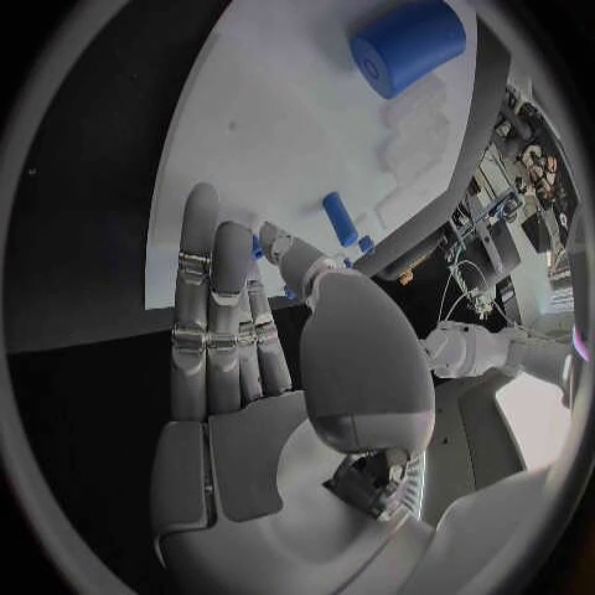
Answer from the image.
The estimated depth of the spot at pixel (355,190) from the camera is 152 mm.
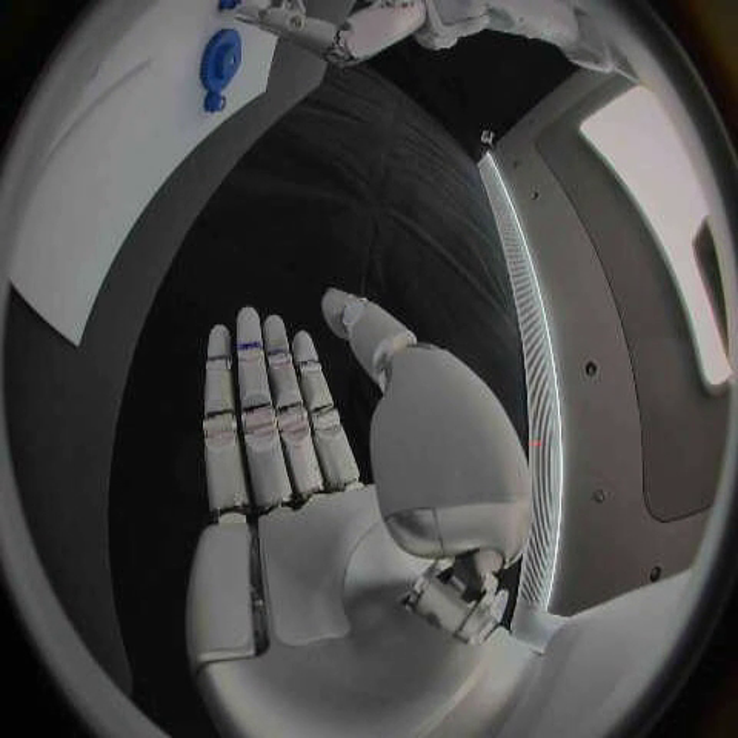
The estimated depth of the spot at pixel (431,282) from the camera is 956 mm.
